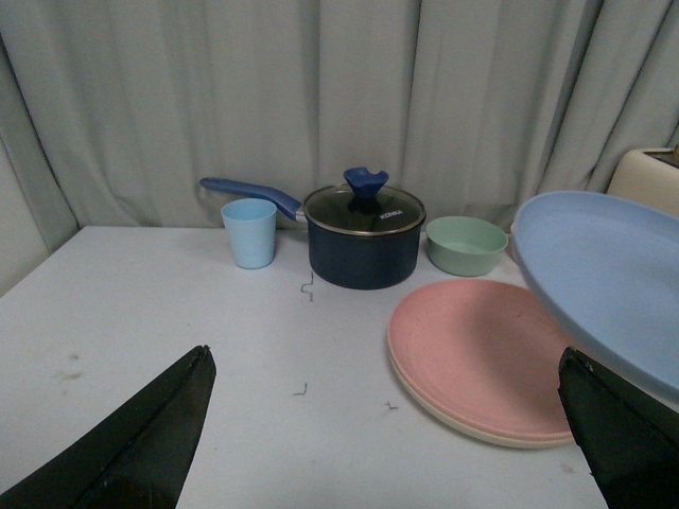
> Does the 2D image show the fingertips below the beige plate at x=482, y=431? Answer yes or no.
no
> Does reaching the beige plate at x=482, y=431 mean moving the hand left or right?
right
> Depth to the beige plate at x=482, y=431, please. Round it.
roughly 35 cm
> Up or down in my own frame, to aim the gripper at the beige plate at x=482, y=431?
down
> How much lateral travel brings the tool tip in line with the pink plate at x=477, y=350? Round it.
14 cm to the right
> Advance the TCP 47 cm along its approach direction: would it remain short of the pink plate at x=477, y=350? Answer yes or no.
no
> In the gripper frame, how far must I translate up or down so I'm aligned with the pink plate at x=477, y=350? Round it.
25 cm down
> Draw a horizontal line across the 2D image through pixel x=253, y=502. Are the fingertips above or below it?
above
